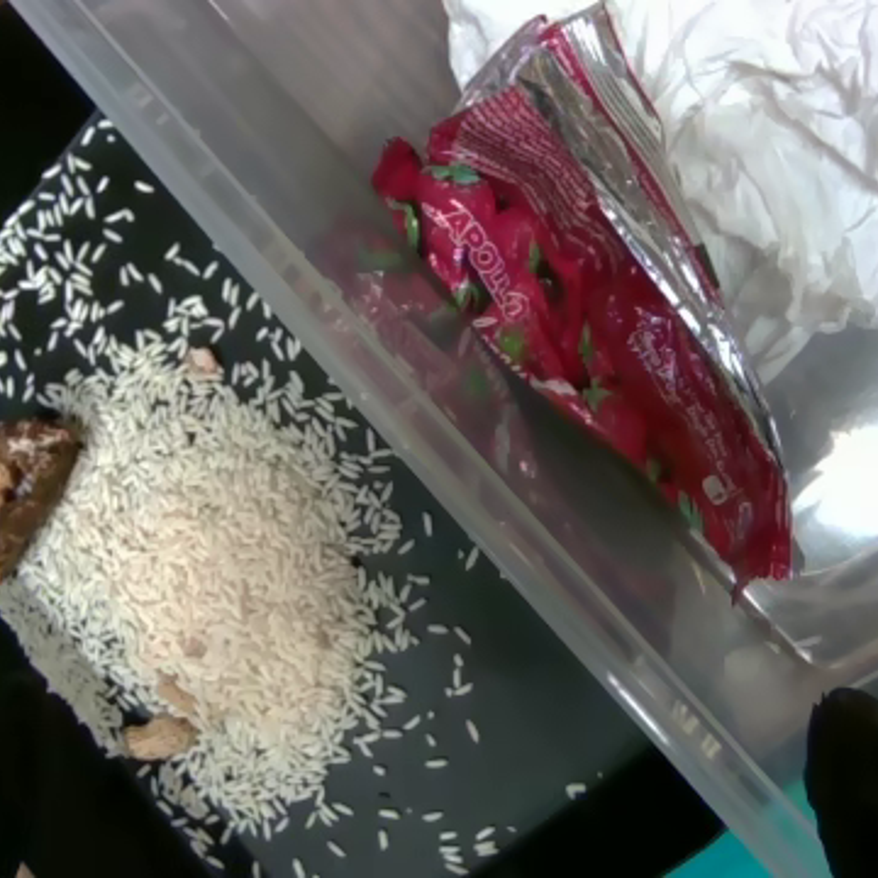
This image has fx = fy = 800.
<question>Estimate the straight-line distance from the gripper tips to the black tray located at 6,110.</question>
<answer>Close to 22 centimetres.</answer>
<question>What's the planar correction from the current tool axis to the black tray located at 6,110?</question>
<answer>Move the gripper 12 centimetres to the left and 6 centimetres up.</answer>
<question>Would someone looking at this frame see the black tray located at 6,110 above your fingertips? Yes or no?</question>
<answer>Yes.</answer>
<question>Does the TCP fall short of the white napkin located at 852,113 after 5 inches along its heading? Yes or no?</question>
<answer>no</answer>
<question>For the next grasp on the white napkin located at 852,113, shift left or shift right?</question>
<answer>From what I can see, right.</answer>
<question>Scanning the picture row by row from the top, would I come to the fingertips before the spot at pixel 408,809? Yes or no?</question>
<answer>Yes.</answer>
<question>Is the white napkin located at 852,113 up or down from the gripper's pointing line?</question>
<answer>The gripper should go up.</answer>
